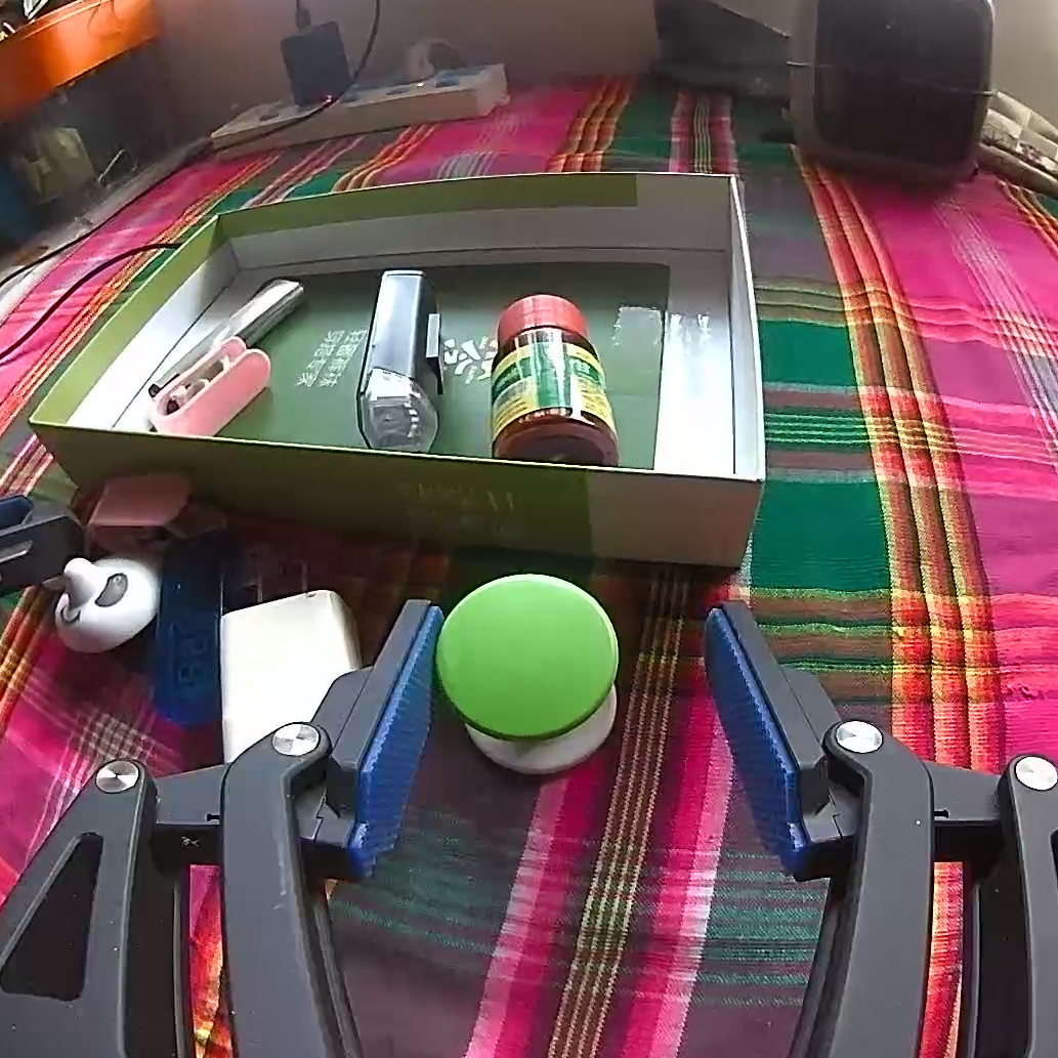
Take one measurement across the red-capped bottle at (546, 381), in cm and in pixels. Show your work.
Actual size ≈ 2.9 cm
Endpoints: (492, 381), (604, 381)
Size in the image = 604 − 492 = 112 px
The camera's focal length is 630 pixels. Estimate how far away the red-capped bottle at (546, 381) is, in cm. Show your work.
Depth = focal length × actual size ÷ size in the image = 630 × 2.9 ÷ 112 = 16.3 cm
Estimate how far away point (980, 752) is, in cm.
11.0
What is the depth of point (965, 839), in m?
0.057
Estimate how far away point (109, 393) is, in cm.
20.4
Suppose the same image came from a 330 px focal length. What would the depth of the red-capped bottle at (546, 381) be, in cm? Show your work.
Depth = focal length × actual size ÷ size in the image = 330 × 2.9 ÷ 112 = 8.5 cm
